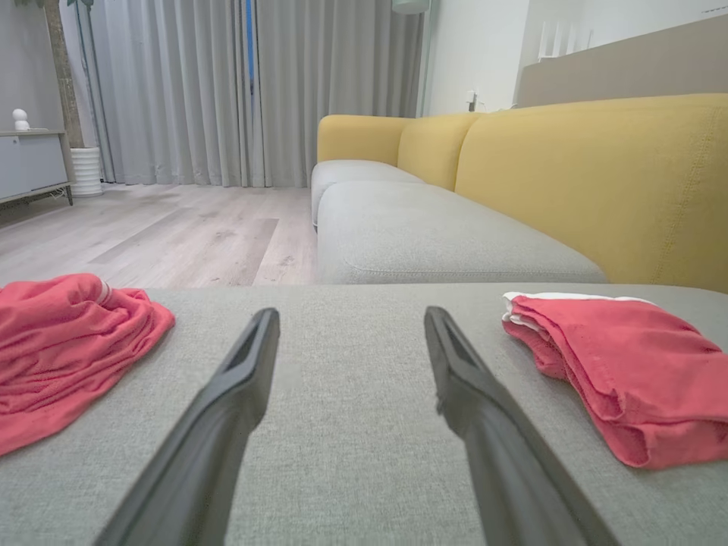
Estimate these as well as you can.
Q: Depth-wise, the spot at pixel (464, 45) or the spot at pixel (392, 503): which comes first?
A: The spot at pixel (392, 503).
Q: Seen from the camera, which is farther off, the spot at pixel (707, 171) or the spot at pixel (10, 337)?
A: The spot at pixel (707, 171).
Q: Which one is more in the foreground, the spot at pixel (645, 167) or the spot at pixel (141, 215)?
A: The spot at pixel (645, 167).
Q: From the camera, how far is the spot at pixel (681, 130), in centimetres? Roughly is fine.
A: 68 cm.
